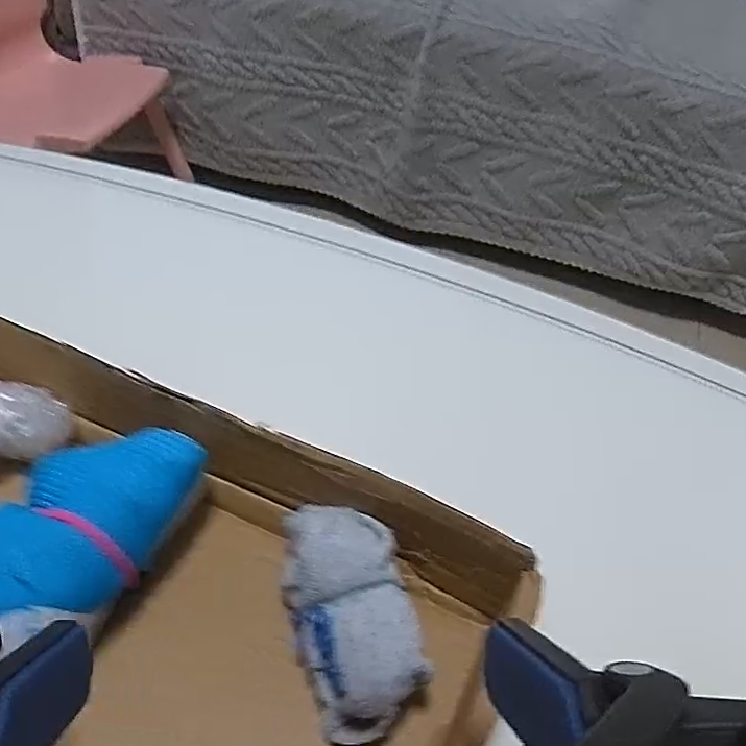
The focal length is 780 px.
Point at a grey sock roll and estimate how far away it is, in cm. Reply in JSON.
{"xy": [356, 617], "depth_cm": 22.1}
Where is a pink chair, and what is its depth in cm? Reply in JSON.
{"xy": [23, 44], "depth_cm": 102.8}
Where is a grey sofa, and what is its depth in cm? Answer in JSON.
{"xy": [502, 85], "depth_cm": 89.2}
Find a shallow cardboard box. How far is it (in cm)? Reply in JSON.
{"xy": [356, 488], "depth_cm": 25.1}
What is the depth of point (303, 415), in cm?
32.5
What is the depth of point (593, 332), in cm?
35.9
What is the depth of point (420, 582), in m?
0.263
